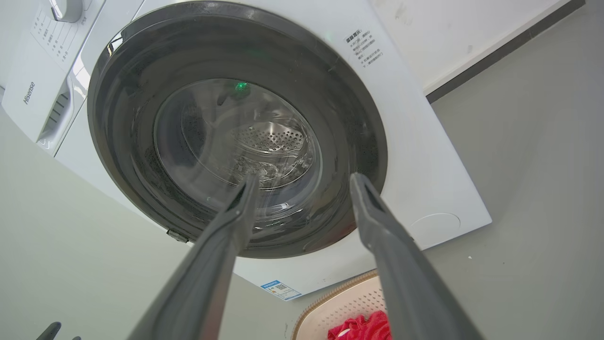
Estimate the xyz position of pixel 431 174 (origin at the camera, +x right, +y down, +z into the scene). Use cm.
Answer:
(23.7, 1.1, 42.3)

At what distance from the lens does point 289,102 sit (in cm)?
34.1

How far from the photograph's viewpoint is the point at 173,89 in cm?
34.5

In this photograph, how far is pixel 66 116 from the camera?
1.366ft

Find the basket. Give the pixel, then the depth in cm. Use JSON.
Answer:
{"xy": [339, 307], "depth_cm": 52.2}

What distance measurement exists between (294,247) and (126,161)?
1.210 feet

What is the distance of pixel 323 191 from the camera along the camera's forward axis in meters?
0.442

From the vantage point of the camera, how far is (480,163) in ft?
2.048

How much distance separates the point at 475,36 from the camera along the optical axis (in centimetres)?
80.3

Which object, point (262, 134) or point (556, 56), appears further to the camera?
point (556, 56)

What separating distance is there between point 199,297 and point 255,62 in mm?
291

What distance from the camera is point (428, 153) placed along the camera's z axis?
0.397 m

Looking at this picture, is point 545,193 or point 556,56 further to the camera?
point 556,56

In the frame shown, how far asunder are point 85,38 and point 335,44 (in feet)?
1.279

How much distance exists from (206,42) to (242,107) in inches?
5.34

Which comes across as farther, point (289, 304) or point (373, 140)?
point (289, 304)

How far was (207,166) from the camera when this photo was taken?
19.69 inches

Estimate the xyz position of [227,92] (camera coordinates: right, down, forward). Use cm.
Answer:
(-11.8, -12.2, 37.9)
